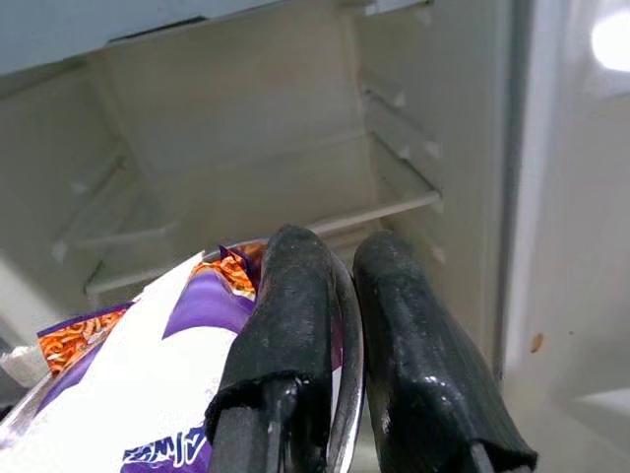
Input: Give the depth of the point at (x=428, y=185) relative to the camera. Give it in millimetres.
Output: Around 428 millimetres.
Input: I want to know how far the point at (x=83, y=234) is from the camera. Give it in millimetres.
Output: Around 409 millimetres.
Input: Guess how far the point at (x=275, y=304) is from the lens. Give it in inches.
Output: Around 2.5 inches.
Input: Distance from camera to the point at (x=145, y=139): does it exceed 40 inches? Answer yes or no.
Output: No.
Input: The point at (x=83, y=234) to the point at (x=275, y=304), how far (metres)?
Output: Around 0.418 metres.
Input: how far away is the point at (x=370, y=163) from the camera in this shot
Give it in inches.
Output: Around 24.1 inches.
